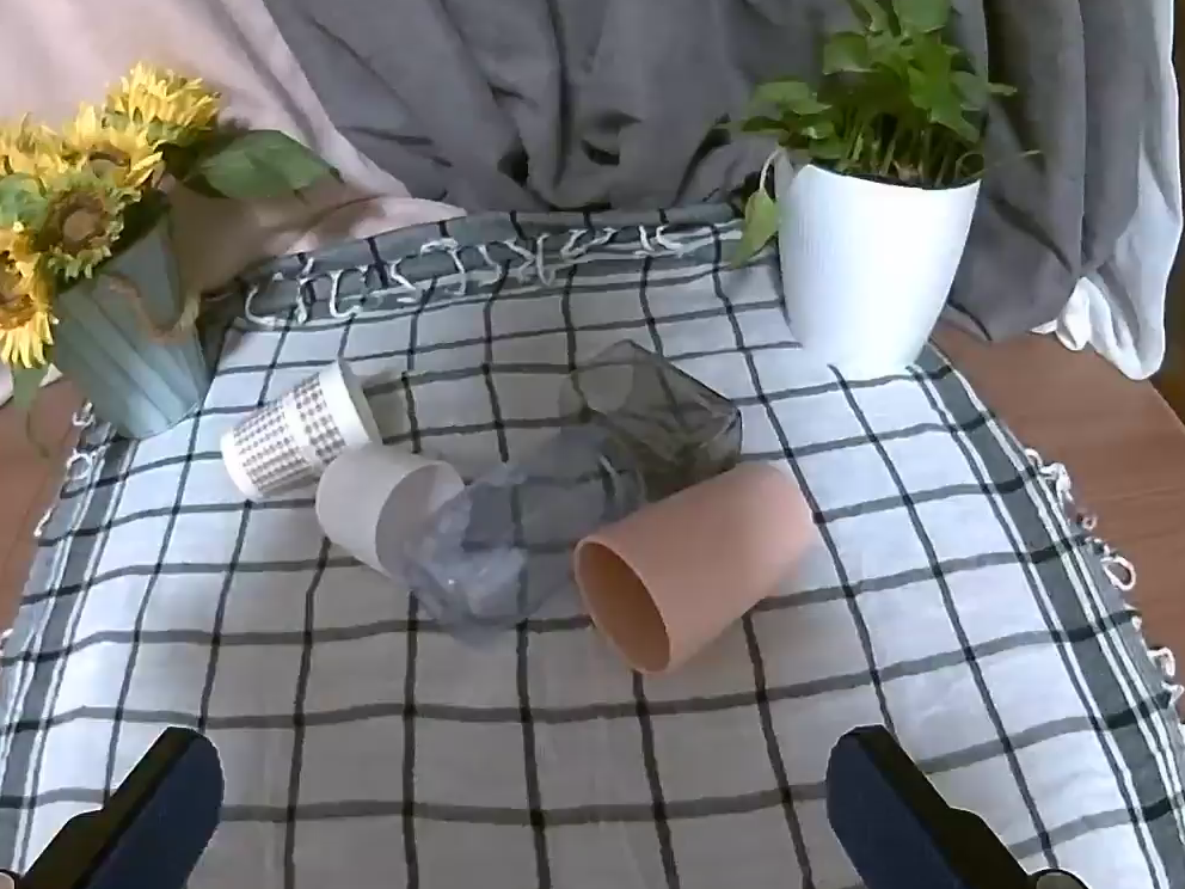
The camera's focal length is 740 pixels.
**Question:** Which would survive longer if the image were gradually cropped from the left: the pink cup at (692, 568) or the patterned white cup at (298, 430)?
**Answer:** The pink cup

**Question:** If the patterned white cup at (298, 430) and the pink cup at (692, 568) swapped places, would the patterned white cup at (298, 430) end up farther left in the picture?
**Answer:** No

**Question:** If objects were handed over in order from the top of the image to the bottom, which of the pink cup at (692, 568) or the patterned white cup at (298, 430) would be handed over last?
**Answer:** The pink cup

